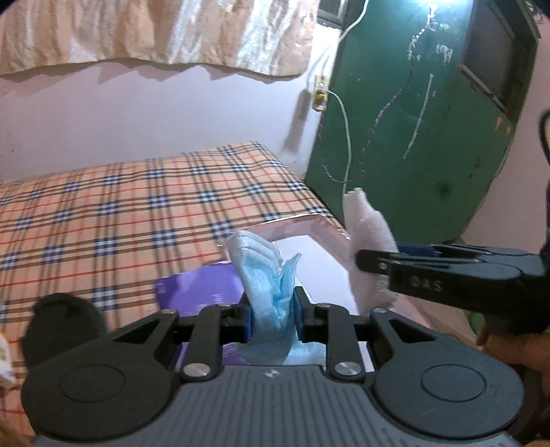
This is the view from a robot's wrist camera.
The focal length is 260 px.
Input: Is the distance from the camera to the surface at (454, 249) greater than the distance to the surface at (262, 241)?
Output: yes
Input: plaid bed visible?
Output: yes
Input: From where this photo was taken, how far away is the purple packet? [inches]
Output: 9 inches
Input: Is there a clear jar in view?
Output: no
Input: In terms of distance to the camera, which is greater: the surface at (136, 149) or the surface at (381, 330)?
Output: the surface at (136, 149)
